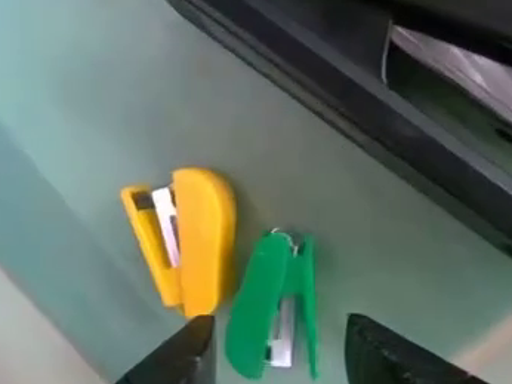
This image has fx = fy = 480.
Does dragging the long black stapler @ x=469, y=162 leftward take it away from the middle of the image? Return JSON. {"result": "no"}
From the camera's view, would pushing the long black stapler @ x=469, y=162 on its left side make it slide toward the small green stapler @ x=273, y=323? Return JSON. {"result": "no"}
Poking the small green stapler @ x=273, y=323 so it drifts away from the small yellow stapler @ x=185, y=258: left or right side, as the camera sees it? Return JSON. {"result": "left"}
